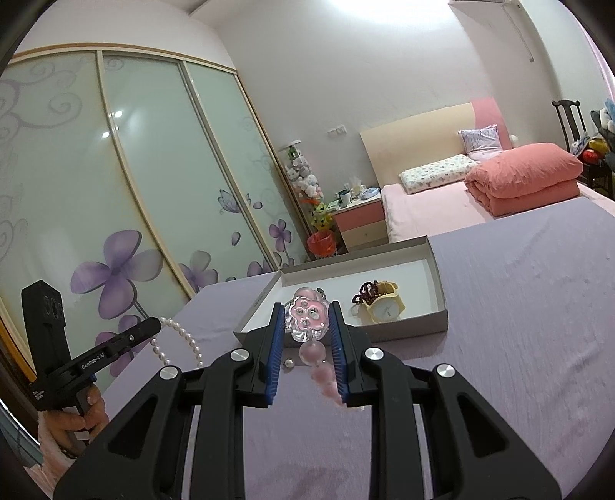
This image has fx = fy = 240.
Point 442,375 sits 6.1 centimeters from the camera.
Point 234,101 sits 188.1 centimeters from the camera.
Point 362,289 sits 35.7 centimeters from the camera.
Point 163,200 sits 108.1 centimeters from the camera.
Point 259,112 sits 217.2 centimeters from the camera.
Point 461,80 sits 145.0 centimeters from the camera.
